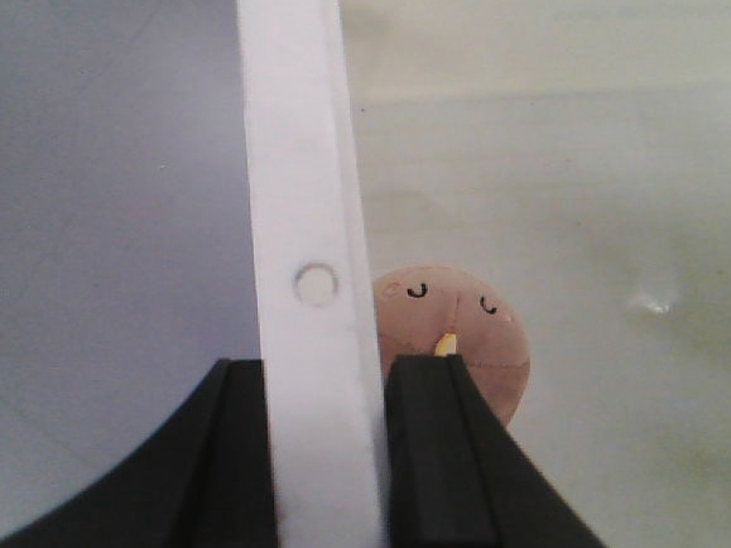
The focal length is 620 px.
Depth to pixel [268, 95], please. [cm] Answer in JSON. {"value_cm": 10.2}
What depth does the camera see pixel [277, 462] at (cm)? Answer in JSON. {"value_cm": 8.6}
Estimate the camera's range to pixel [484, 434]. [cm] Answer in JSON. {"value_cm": 9.1}
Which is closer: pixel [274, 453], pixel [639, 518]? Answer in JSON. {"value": "pixel [274, 453]"}
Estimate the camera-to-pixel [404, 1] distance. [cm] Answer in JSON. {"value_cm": 24.7}
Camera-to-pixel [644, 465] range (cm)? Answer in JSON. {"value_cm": 30.8}
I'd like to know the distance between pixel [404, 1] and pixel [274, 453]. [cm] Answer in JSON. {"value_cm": 21.1}
